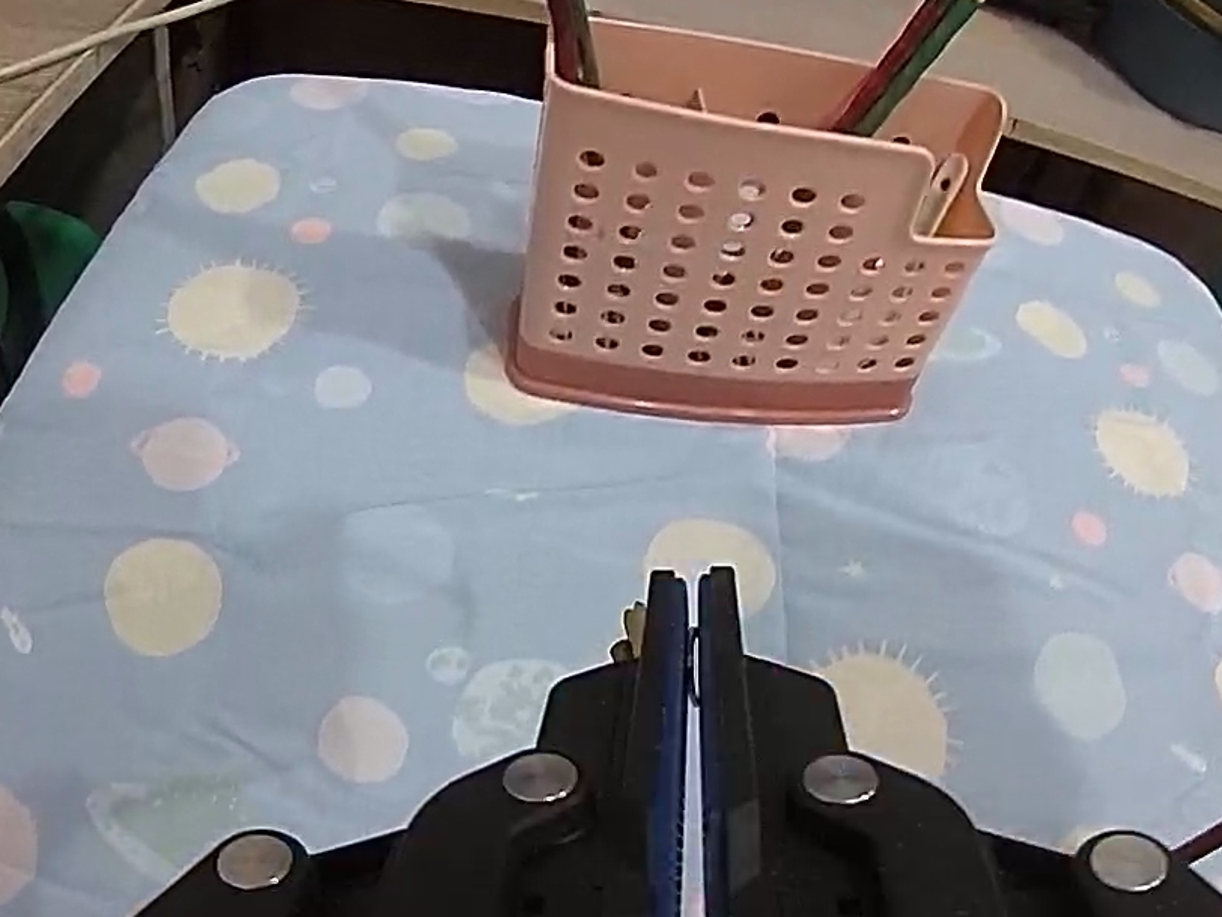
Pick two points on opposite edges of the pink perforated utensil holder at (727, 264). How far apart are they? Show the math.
Actual size ≈ 15.7 cm
Opposite edges: (732, 419), (786, 50)
Size in the image = √((786 - 732)² + (419 - 50)²) = 373 px
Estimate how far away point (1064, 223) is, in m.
0.598
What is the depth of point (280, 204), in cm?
43.2
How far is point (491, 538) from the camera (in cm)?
33.2
